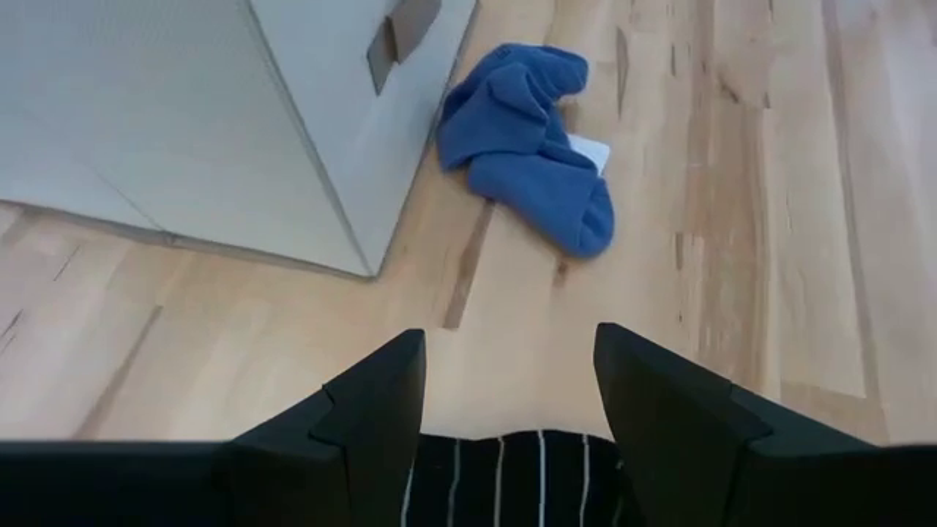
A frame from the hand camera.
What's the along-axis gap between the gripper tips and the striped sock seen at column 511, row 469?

8.7 cm

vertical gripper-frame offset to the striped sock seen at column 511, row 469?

down: 11.5 cm

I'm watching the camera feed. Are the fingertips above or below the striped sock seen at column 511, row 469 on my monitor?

above

